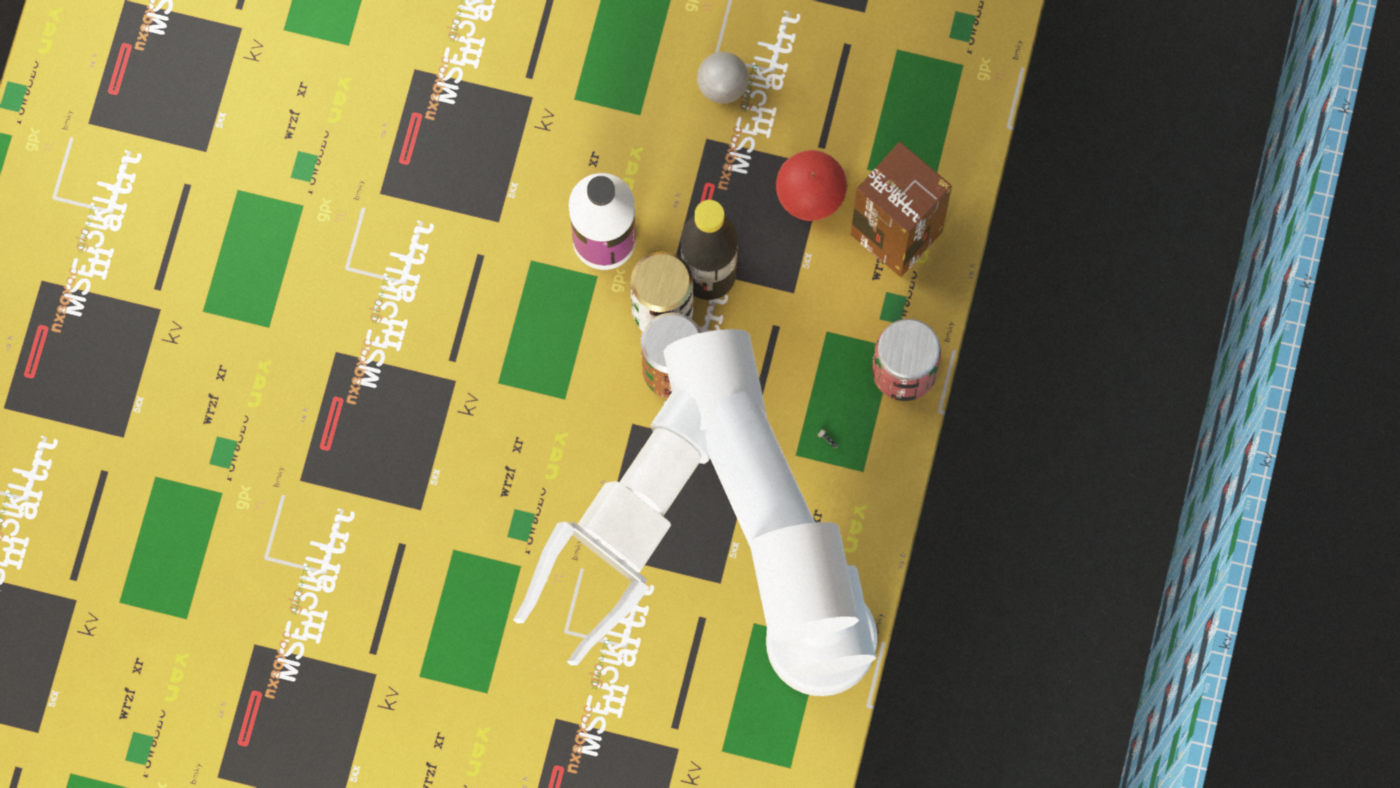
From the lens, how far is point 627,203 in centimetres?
448.5

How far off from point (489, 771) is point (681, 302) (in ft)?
1.760

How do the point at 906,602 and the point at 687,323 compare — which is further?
the point at 906,602

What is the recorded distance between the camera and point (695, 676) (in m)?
4.510

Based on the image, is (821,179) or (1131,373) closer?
(821,179)

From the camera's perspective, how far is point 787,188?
4.577 metres

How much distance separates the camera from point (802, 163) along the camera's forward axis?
4576 mm

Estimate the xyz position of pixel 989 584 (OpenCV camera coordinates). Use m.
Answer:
(0.355, 0.233, 5.191)

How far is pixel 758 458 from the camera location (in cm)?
421.5

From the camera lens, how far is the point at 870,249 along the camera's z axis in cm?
461.3

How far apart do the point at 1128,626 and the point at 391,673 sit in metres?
1.083

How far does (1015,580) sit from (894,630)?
16.1cm

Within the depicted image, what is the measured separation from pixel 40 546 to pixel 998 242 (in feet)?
4.471

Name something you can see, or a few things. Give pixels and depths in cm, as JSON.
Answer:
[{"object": "ball", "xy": [723, 77], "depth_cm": 461.2}, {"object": "bottle", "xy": [710, 251], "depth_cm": 445.3}]

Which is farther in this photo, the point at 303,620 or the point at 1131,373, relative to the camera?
the point at 1131,373

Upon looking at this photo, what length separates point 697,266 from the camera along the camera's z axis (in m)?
4.487

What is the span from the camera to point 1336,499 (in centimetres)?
521.7

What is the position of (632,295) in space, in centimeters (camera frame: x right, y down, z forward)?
(-7.2, -10.5, 450.8)
